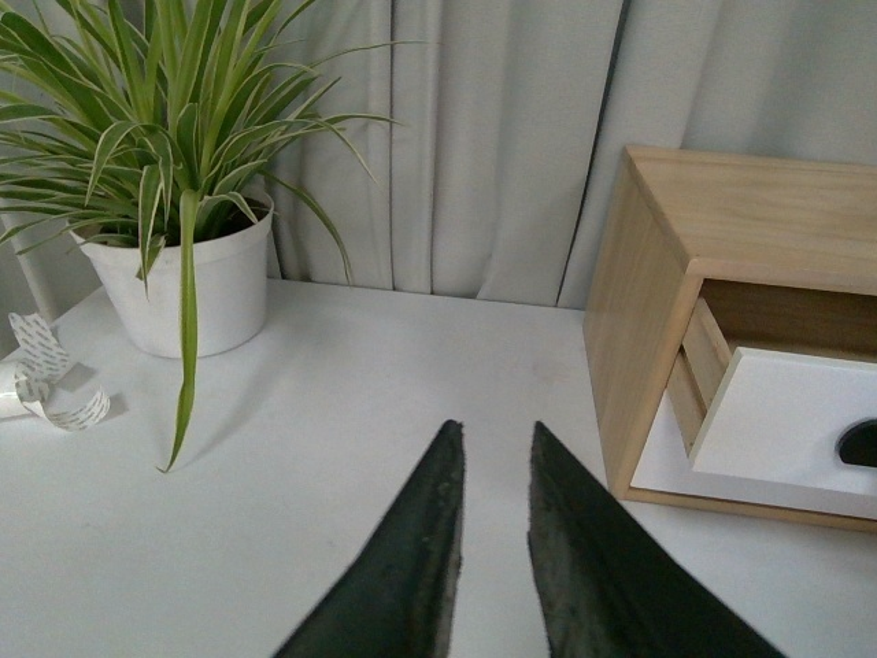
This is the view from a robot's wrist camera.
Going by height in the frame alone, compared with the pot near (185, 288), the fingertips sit lower.
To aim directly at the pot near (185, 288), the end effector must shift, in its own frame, down.
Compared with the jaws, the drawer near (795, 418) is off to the right.
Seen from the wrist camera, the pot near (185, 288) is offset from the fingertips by 196mm to the left.
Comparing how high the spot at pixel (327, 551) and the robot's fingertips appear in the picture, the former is lower.
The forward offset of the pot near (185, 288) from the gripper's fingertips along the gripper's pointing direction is 291mm.
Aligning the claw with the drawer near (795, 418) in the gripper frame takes 168mm to the right and 100mm down.
